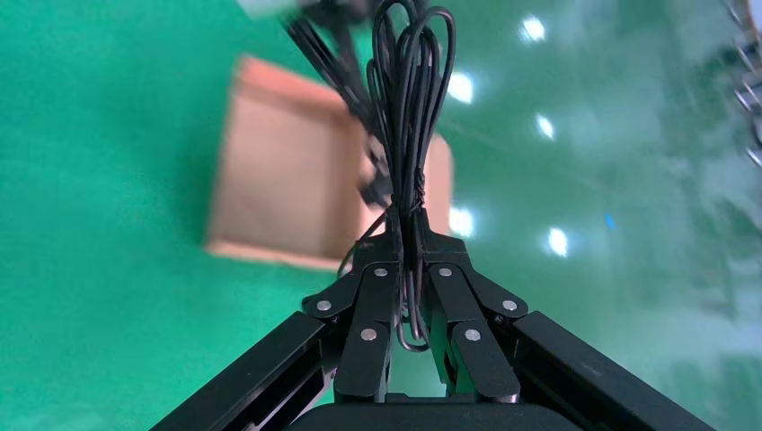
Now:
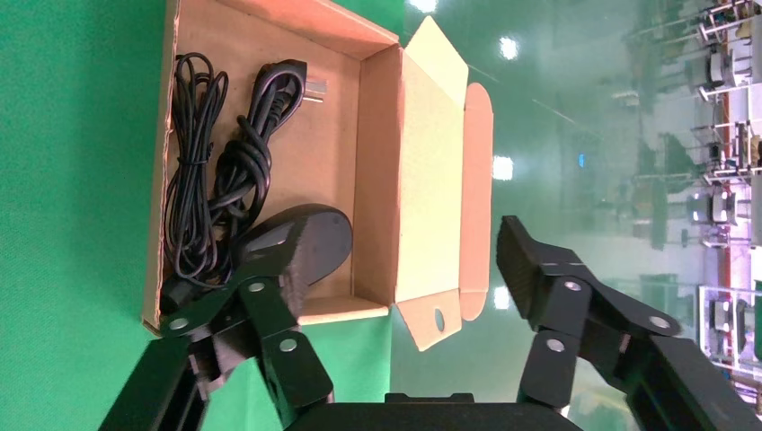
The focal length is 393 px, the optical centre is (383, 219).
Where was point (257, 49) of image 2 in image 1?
[268, 103]
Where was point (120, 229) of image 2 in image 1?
[186, 197]
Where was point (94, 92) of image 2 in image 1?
[179, 125]
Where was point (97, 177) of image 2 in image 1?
[177, 168]
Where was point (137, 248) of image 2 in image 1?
[194, 209]
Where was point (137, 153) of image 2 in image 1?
[198, 158]
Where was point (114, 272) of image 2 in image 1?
[181, 220]
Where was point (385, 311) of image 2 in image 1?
hidden
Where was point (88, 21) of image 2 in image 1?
[179, 91]
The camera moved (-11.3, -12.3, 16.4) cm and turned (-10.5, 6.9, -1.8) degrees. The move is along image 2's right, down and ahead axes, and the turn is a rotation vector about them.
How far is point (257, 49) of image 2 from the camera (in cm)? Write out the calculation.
In image 1: (268, 103)
Lens distortion: small
Without the rotation = (268, 103) rotated by (10.5, -6.9, 1.8) degrees = (208, 7)
Disparity in x = 208 - 257 = -49 px
Pixels from centre = 208 - 383 = -175 px
Depth = (focal length * move right - pixels from centre * move ahead) / disparity = (393 * (-11.3) - (-175) * 16.4) / (-49) = (-4440.9 - (-2870)) / (-49) = -1570.9 / (-49) = 32.1 cm
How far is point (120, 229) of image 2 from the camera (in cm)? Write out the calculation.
In image 1: (186, 197)
Lens distortion: small
Without the rotation = (186, 197) rotated by (10.5, -6.9, 1.8) degrees = (117, 111)
Disparity in y = 111 - 229 = -118 px
Pixels from centre = 111 - 219 = -108 px
Depth = (focal length * move down - pixels from centre * move ahead) / disparity = (393 * (-12.3) - (-108) * 16.4) / (-118) = (-4833.9 - (-1771.2)) / (-118) = -3062.7 / (-118) = 26.0 cm
